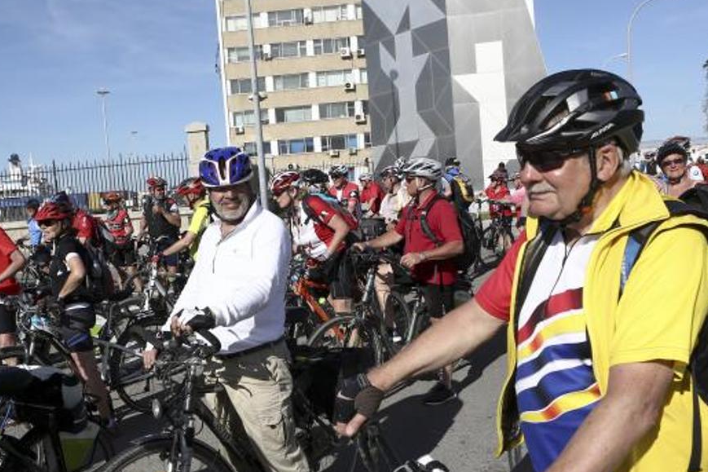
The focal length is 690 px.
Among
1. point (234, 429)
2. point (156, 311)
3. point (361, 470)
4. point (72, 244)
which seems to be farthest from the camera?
point (156, 311)

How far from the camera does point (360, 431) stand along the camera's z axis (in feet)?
7.64

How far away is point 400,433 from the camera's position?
5562mm

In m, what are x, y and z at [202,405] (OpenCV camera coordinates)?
(-0.77, 0.86, 3.48)

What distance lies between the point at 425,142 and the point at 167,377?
27567mm

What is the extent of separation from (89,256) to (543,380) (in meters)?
5.29

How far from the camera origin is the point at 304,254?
26.1 ft

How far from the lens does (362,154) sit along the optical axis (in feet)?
208

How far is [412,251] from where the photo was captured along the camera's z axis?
21.4 feet

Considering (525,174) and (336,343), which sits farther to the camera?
(336,343)

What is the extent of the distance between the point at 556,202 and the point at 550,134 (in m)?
0.19

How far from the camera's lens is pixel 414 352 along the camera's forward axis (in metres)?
2.29

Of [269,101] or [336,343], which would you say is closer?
[336,343]

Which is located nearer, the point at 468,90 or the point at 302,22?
the point at 468,90

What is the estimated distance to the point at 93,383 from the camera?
6059mm

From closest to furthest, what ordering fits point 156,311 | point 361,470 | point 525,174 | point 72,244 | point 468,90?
1. point 525,174
2. point 361,470
3. point 72,244
4. point 156,311
5. point 468,90

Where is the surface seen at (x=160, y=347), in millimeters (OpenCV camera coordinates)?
(-1019, 586, 3568)

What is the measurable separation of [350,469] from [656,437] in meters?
2.92

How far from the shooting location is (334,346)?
20.8ft

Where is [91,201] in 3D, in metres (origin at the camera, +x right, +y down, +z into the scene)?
(-8.28, -1.08, 21.32)

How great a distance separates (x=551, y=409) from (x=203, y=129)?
73.7 feet

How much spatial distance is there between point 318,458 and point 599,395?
258 centimetres

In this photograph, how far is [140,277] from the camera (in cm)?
1194
